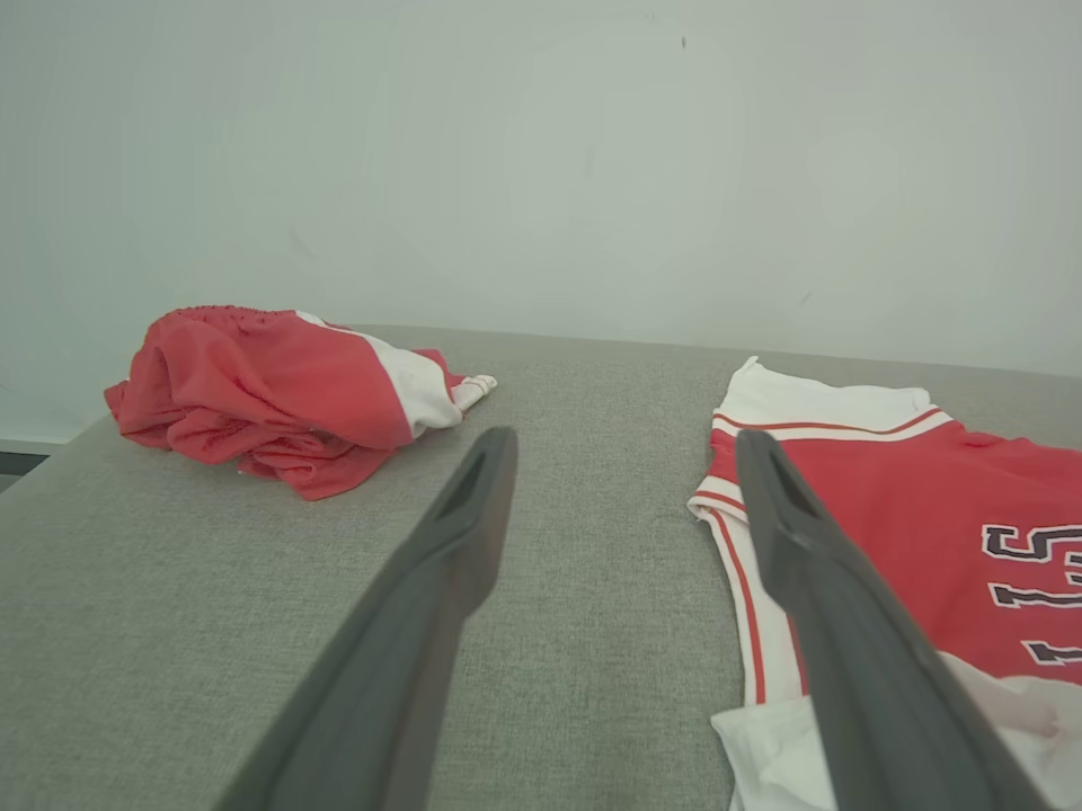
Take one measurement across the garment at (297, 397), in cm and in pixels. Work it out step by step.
Actual size: about 9.3 cm
Edges: (274, 478), (320, 320)
Size in the image = sqrt((320 - 274)^2 + (478 - 320)^2) = 165 px
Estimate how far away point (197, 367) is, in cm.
26.6
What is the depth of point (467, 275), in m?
0.64
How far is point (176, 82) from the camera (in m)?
0.54
